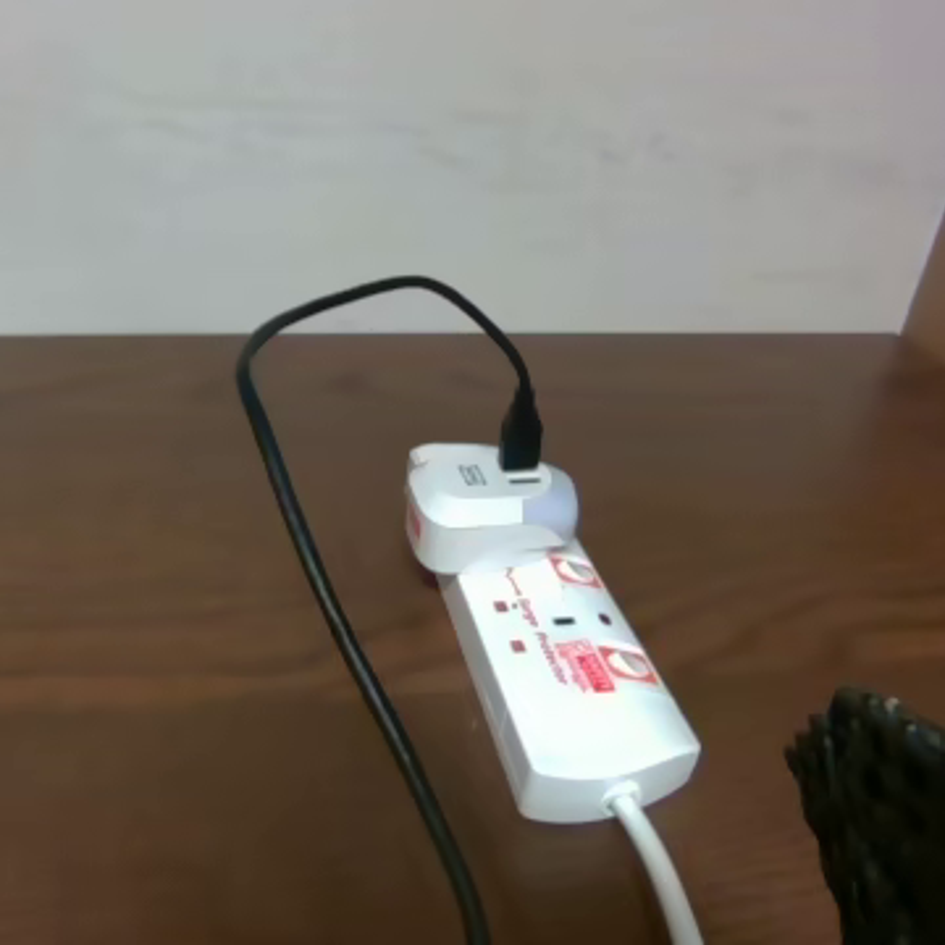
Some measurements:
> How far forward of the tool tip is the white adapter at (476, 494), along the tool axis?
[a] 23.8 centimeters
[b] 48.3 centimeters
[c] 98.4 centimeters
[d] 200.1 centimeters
a
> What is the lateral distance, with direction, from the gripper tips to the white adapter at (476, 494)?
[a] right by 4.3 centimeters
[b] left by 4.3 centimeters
a
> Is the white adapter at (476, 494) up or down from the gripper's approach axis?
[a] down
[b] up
a
